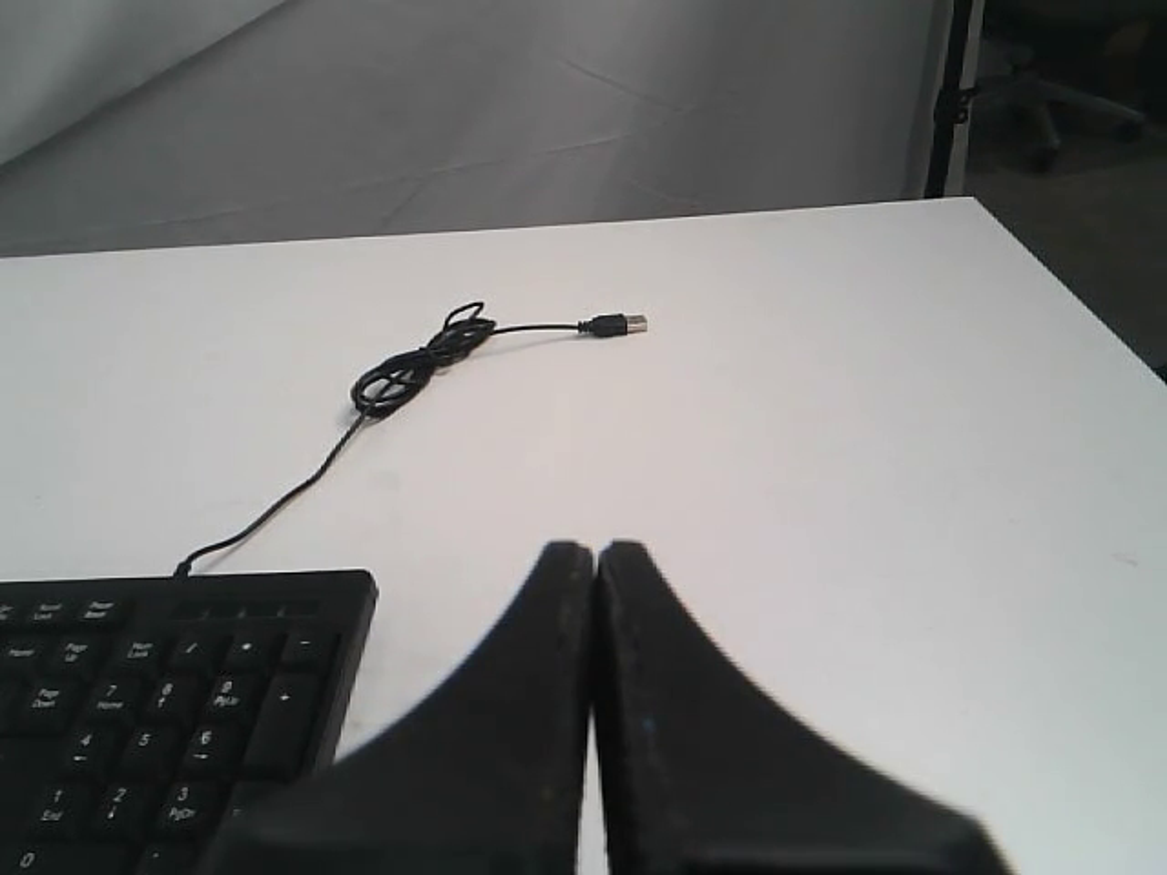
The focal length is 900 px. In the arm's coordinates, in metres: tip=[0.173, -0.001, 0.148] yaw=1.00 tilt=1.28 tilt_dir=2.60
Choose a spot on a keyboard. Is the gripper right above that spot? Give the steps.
Keyboard: at (165, 702)
Spot straight below the gripper: below the image
Gap right in the image ≈ -0.149 m
Gap up in the image ≈ 0.106 m
Image right, in the arm's axes = (cos(yaw), sin(yaw)) = (cos(1.00), sin(1.00)) = (0.540, 0.841)
Image up, in the arm's axes = (-sin(yaw), cos(yaw)) = (-0.841, 0.540)
Move = gap right * image right + gap up * image up = -0.149 * (0.540, 0.841) + 0.106 * (-0.841, 0.540) = (-0.170, -0.068) m
Goal = tip + move = (0.173, -0.001) + (-0.170, -0.068) = (0.003, -0.069) m
Length of the move = sqrt((-0.170)^2 + (-0.068)^2) = 0.183 m
Lined up (within 0.02 m)? 0.183 >= 0.02, so no
